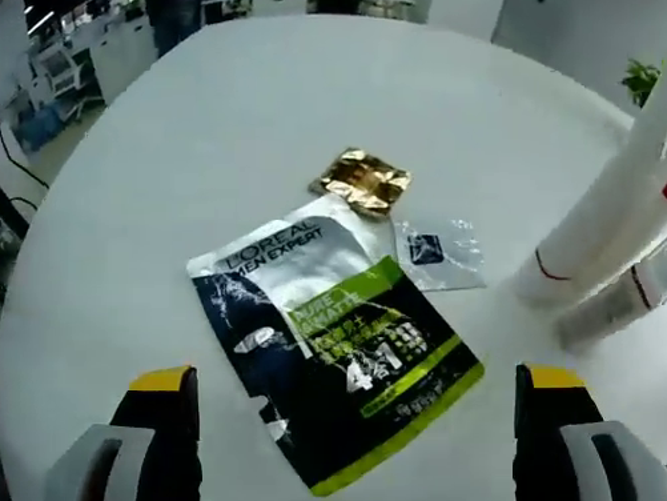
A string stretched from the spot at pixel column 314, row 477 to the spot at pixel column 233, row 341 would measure 8.6cm.
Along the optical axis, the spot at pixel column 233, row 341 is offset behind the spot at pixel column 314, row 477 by 3.7cm.
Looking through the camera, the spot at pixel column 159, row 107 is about 29.4cm away.
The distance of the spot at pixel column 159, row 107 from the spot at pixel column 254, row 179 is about 23.6cm.
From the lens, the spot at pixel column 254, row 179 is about 21.6cm away.
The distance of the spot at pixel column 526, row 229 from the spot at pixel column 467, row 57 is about 53.0cm.
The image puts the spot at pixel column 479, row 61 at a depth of 48.3cm.
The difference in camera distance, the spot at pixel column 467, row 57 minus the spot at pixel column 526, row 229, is 28.2cm.
